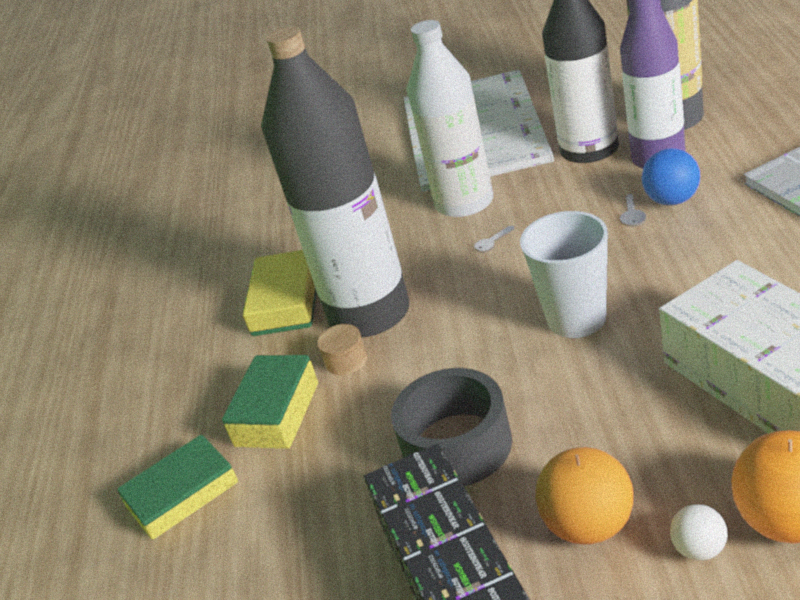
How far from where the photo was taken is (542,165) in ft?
4.14

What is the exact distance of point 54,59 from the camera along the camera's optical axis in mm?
1886

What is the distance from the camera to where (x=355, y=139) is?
3.195 ft

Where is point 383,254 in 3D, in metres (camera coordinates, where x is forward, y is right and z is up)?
(1.044, -0.016, 0.044)

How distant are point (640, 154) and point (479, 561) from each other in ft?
1.97

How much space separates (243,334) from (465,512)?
1.378 ft

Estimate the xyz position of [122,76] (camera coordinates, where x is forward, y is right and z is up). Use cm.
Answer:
(175.7, -45.2, 36.4)

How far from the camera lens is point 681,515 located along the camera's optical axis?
0.78 m

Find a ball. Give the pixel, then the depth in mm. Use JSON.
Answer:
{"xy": [698, 532], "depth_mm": 768}

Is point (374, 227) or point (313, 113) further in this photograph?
point (374, 227)

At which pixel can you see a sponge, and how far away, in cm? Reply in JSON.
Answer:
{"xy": [270, 401], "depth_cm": 98.2}

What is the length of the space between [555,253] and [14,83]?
1.19 metres

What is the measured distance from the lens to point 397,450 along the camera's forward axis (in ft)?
3.12

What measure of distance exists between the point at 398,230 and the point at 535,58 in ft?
1.33

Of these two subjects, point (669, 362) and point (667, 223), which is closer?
point (669, 362)

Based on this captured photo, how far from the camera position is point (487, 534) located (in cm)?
77.1

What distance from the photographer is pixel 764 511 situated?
75.3 centimetres

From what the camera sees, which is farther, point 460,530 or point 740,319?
point 740,319

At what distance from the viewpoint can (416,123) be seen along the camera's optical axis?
1166 mm
